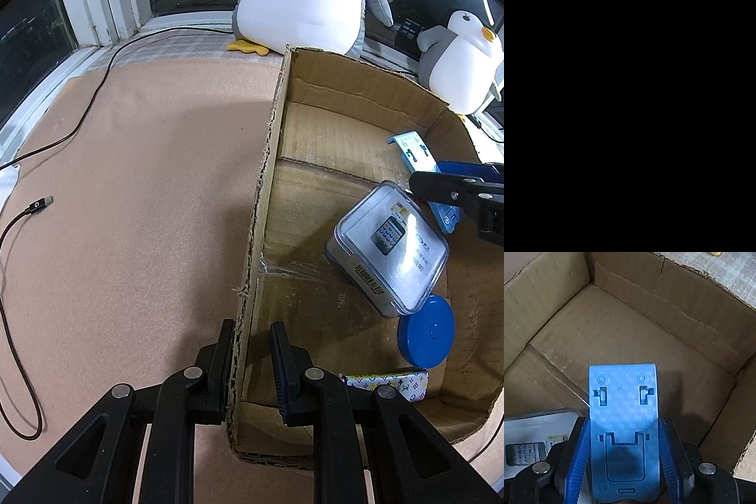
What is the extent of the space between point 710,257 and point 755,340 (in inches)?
5.41

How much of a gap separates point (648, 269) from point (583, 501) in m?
0.156

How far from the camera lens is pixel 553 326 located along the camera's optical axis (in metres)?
0.185

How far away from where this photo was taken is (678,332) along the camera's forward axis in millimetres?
176

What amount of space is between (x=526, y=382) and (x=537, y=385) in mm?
11

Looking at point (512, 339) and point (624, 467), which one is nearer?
point (624, 467)

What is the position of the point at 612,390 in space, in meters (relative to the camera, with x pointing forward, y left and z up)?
(0.123, 0.009, -0.007)

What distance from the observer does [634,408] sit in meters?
0.121

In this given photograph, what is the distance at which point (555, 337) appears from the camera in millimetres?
182

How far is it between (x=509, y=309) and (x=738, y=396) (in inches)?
6.69

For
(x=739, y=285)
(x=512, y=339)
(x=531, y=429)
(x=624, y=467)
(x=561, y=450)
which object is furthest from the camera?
(x=739, y=285)

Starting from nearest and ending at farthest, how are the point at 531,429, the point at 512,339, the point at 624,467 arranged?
the point at 624,467 → the point at 531,429 → the point at 512,339

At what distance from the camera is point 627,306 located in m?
0.190

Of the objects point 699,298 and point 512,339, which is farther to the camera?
point 512,339

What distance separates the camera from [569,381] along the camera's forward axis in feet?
0.562

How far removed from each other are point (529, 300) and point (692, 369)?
0.133m

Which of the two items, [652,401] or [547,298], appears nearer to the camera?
[652,401]

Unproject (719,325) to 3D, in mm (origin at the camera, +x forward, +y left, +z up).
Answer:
(148, -61, 35)

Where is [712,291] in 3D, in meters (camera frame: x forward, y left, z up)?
(0.130, -0.051, 0.052)

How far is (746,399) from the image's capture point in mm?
128

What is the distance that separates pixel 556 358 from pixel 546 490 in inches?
4.85

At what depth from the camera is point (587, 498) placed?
12.3 cm

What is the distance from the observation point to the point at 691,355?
17.5cm
